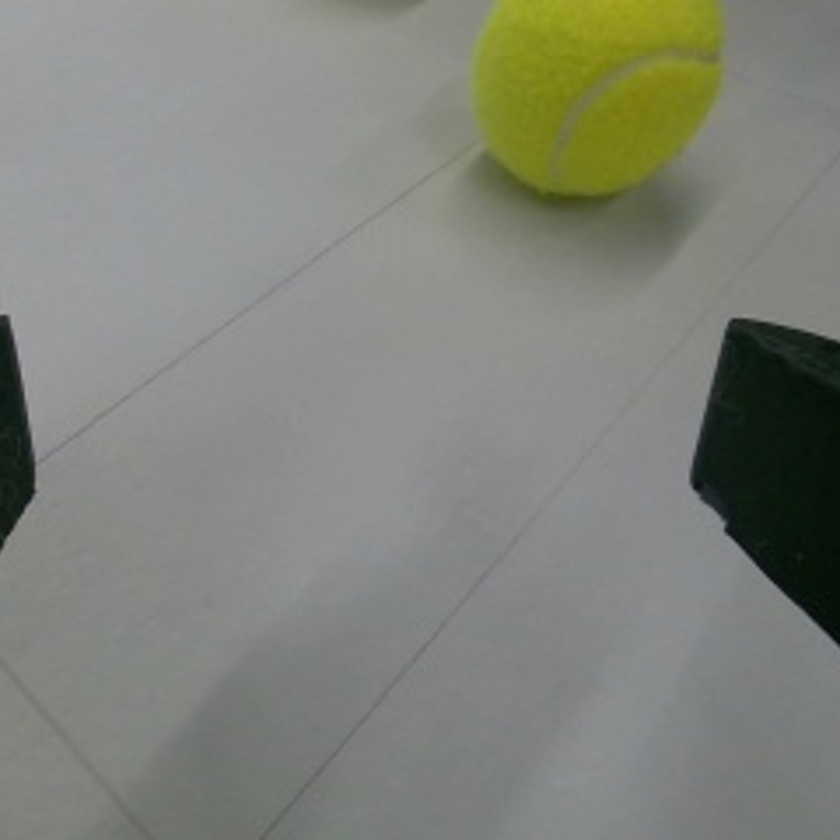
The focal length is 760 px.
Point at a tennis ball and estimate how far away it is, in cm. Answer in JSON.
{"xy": [596, 75], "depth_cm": 18.8}
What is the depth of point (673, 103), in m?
0.192
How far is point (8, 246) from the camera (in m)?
0.218
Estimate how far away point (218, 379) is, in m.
0.186
